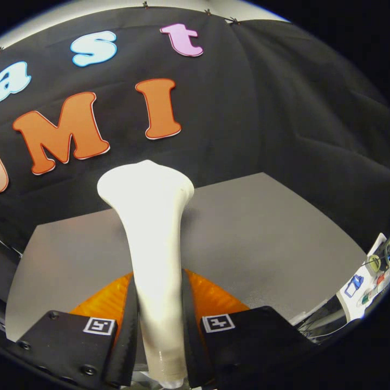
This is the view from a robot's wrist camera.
farther from camera (point 40,173 vs point 118,310): point 40,173
Euclidean point 226,90–the grey table seen at 257,233: 926 millimeters
farther object (point 59,164 | the grey table seen at 257,233): point 59,164
